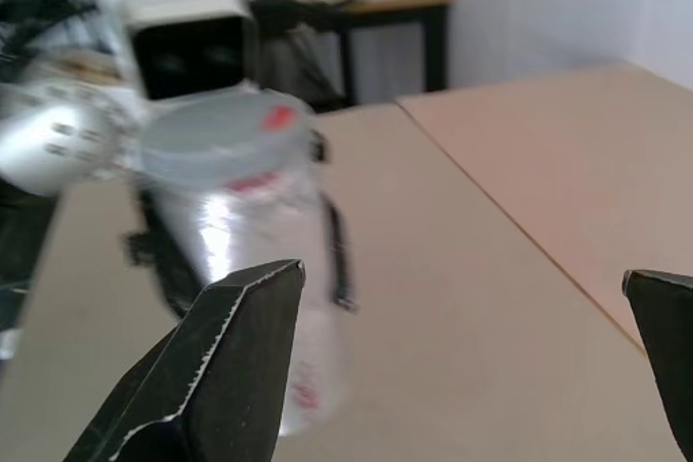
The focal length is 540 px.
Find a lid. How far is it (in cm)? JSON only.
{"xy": [214, 141], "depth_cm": 15.0}
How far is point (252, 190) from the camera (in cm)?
15.1
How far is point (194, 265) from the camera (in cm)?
16.4
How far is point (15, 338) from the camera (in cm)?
35.9
